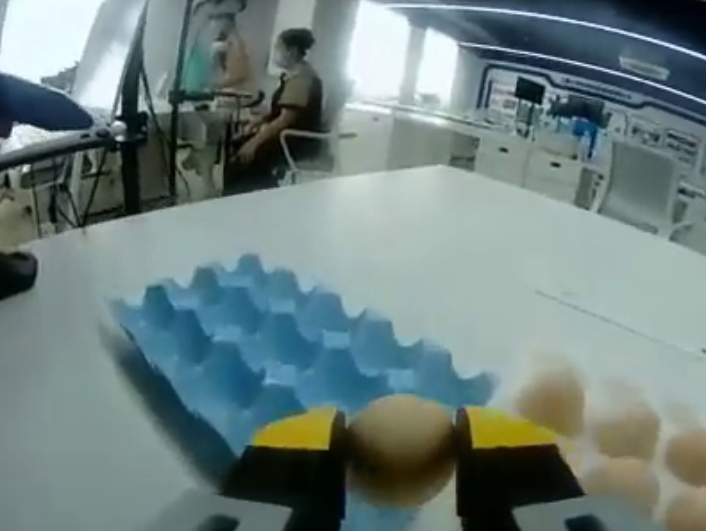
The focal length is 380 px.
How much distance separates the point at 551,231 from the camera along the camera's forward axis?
24.14 inches

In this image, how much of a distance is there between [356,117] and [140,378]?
3324 millimetres

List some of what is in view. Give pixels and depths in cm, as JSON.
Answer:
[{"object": "tan egg", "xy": [399, 442], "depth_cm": 10.4}, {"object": "blue egg tray", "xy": [270, 347], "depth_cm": 23.6}]

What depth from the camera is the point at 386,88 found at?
5.154m

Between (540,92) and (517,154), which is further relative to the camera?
(540,92)

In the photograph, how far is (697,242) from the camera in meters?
1.537

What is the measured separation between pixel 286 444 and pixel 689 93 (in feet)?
24.609

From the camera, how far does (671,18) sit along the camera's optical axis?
230.7 cm

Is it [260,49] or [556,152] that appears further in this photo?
[260,49]

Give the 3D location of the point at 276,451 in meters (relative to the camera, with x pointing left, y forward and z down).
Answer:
(0.019, 0.080, 0.044)

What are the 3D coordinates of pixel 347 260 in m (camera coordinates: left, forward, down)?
(0.006, 0.419, -0.006)

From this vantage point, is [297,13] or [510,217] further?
[297,13]

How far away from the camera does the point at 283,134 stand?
1.884m

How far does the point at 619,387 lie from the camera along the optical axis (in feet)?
0.675

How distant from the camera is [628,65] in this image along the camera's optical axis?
14.212 feet

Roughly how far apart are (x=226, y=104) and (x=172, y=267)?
188.1cm

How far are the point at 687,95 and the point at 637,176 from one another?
5.527 m

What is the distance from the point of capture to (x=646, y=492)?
11.6 cm
